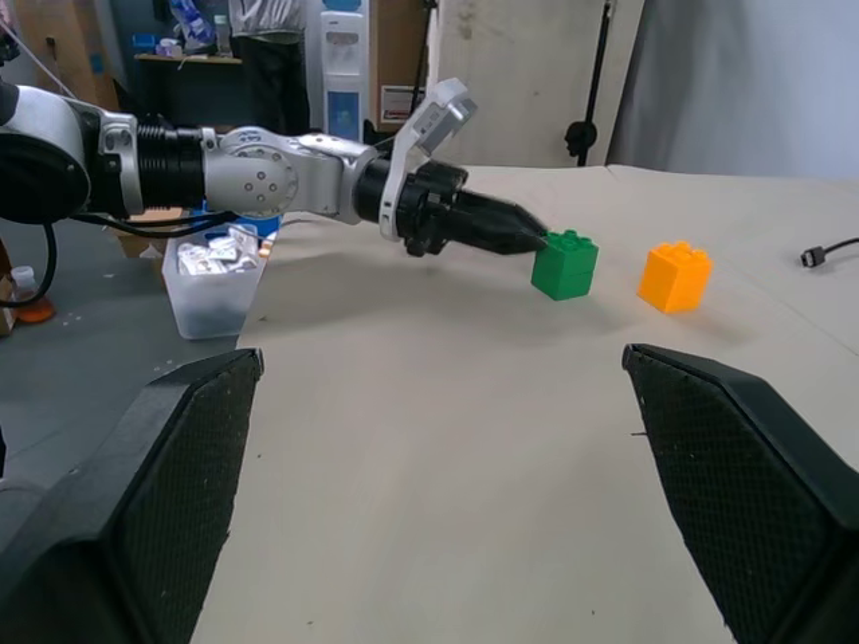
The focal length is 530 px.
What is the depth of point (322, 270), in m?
0.41
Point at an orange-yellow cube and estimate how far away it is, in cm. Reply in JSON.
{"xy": [678, 269], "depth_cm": 35.8}
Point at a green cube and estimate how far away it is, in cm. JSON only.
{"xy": [565, 264], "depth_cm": 36.7}
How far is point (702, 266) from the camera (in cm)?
36.7
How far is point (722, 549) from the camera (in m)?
0.07
